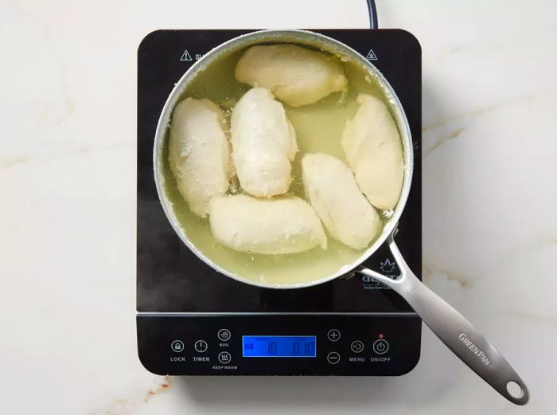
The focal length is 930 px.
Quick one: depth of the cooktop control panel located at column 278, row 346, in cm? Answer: 94.2 cm
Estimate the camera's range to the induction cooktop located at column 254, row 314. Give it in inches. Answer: 37.0 in
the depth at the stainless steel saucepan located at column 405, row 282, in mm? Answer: 815 mm
